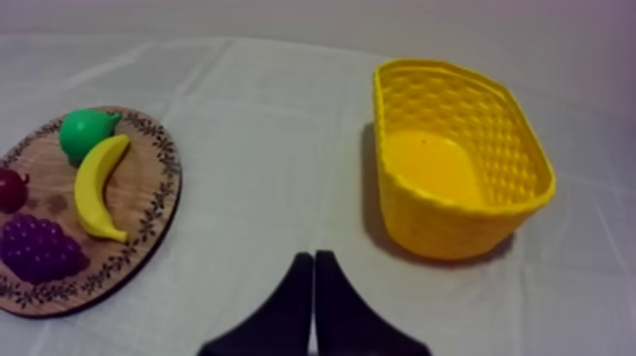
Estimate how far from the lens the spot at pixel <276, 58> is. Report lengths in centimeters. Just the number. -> 56.8
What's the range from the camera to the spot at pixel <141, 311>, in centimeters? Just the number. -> 28.3
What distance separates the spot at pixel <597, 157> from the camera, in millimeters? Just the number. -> 511
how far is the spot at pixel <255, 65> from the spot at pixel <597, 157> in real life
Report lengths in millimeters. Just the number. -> 596
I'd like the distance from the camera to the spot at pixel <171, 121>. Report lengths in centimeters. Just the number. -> 44.6
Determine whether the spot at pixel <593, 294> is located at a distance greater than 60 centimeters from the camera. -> No.
